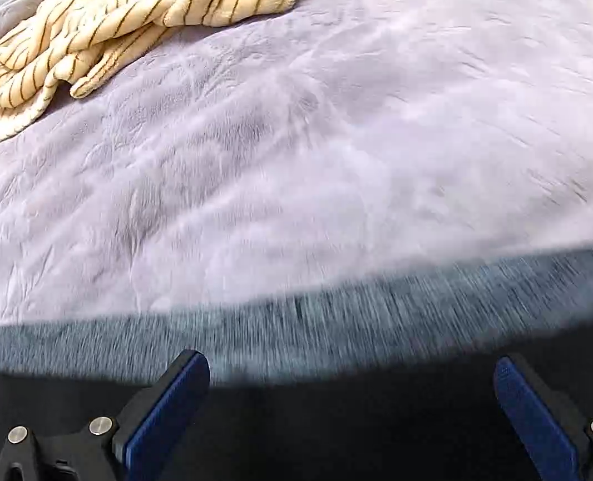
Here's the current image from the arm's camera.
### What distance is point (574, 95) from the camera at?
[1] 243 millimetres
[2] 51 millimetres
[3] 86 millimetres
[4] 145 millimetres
4

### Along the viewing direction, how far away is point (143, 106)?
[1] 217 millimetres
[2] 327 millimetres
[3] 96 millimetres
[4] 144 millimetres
1

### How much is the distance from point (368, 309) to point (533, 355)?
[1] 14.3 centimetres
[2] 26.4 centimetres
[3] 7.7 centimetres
3

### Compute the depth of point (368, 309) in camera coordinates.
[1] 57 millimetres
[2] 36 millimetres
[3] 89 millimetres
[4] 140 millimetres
4

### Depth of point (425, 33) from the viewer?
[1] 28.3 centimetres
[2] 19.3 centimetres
2

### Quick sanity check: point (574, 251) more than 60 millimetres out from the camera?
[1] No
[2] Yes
2

